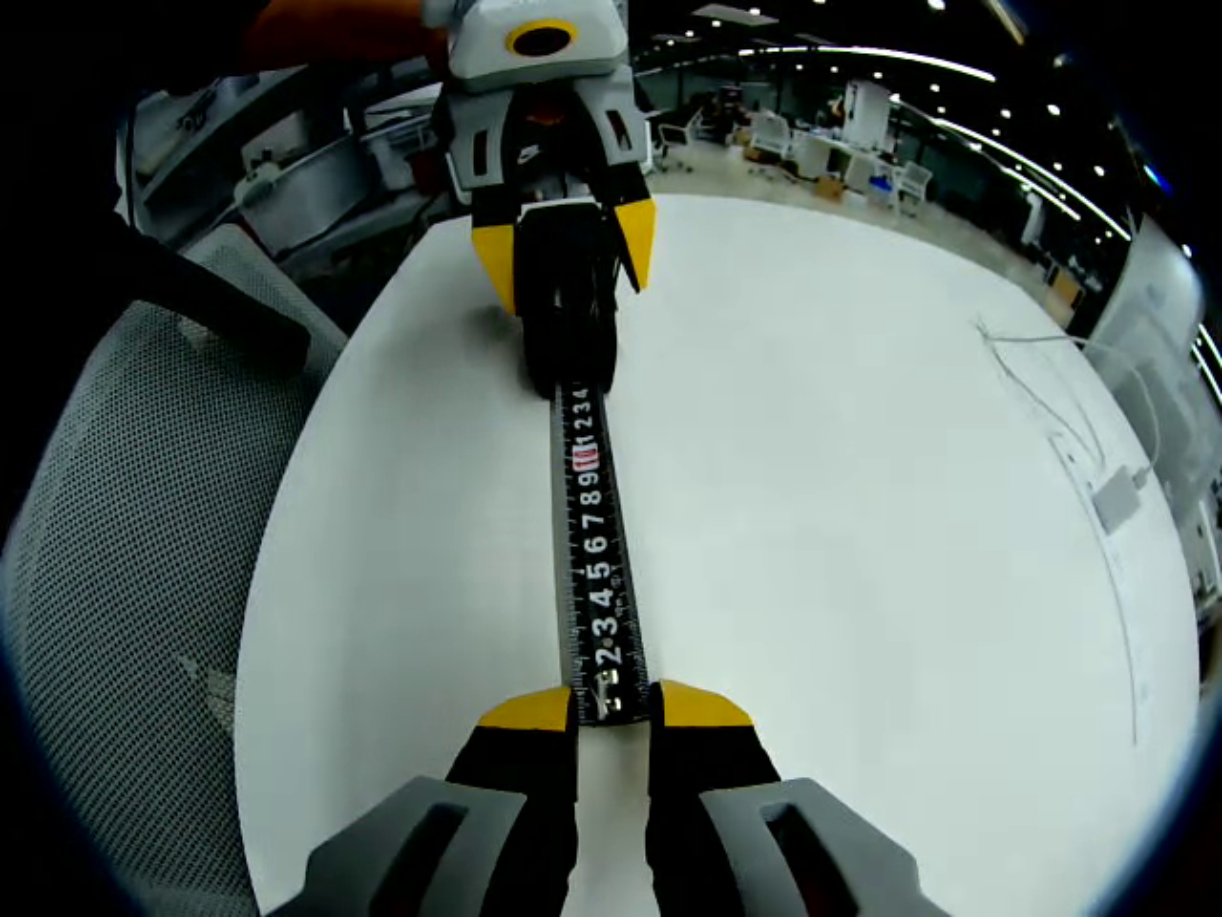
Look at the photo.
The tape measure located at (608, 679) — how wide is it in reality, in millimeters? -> Somewhere near 23 mm.
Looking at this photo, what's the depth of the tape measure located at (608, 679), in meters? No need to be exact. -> It's 0.11 m away.
